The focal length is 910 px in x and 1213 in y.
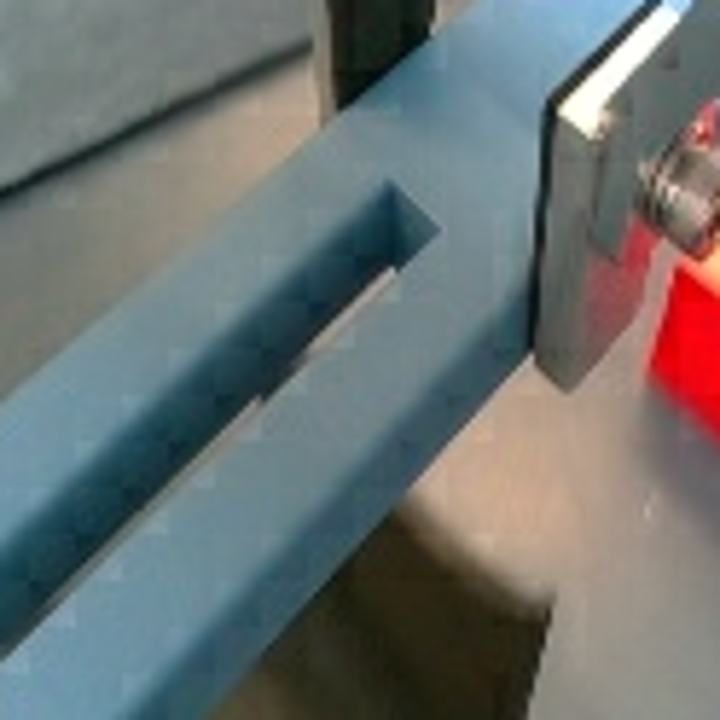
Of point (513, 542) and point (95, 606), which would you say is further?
point (513, 542)

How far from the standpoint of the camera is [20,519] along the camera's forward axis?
4.59 inches

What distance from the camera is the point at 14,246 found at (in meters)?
0.40

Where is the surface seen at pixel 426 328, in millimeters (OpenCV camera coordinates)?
(10, -3, 130)

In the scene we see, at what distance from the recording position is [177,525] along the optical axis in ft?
0.39

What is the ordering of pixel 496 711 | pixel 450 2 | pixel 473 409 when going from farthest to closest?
pixel 450 2
pixel 496 711
pixel 473 409

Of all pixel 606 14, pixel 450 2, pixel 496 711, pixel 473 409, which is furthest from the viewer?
pixel 450 2

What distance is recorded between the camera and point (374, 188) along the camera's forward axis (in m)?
0.14

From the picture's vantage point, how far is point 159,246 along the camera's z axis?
1.316 feet

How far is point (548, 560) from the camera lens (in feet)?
1.05

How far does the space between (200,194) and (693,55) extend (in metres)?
0.33

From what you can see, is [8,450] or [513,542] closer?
[8,450]

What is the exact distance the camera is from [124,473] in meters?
0.12

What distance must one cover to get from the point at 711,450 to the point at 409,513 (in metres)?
0.15

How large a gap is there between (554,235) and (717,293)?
9.15 inches

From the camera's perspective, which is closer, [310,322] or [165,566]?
[165,566]

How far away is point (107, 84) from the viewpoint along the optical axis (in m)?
0.43

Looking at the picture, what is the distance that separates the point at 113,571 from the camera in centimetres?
11.4

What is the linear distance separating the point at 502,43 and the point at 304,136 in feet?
0.98

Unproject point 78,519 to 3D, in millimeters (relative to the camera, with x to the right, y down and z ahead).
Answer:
(-37, 16, 122)

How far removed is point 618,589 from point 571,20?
0.641 feet

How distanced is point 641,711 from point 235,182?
0.827ft

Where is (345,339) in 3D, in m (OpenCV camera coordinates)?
(-0.002, -0.002, 0.129)
